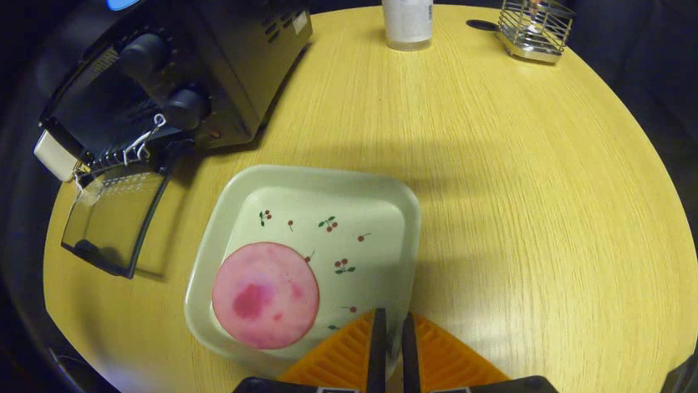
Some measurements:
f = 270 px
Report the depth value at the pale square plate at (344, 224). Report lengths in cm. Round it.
18 centimetres
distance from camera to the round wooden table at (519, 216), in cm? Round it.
16 centimetres
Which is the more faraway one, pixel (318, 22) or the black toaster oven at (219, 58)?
pixel (318, 22)
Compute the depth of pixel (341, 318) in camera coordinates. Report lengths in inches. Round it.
6 inches
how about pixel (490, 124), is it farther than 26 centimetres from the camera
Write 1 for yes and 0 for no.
0
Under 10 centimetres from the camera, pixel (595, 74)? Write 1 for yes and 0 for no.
0
